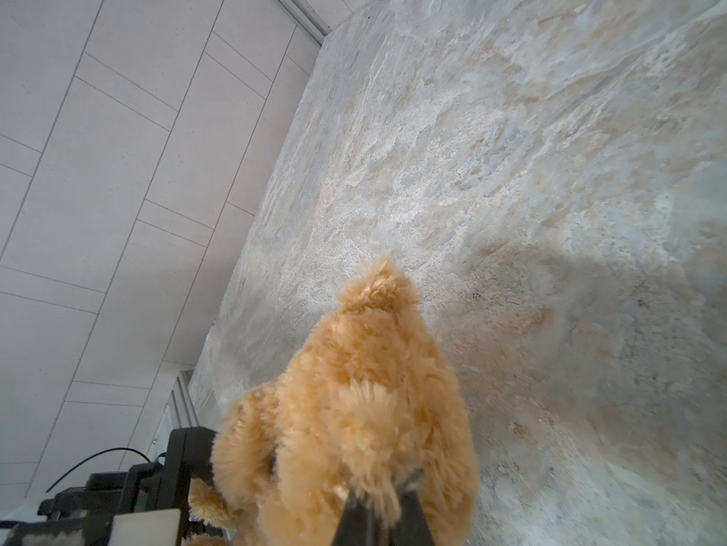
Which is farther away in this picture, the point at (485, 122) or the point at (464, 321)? The point at (485, 122)
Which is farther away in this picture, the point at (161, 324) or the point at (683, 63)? The point at (161, 324)
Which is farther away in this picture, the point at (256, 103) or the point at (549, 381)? The point at (256, 103)
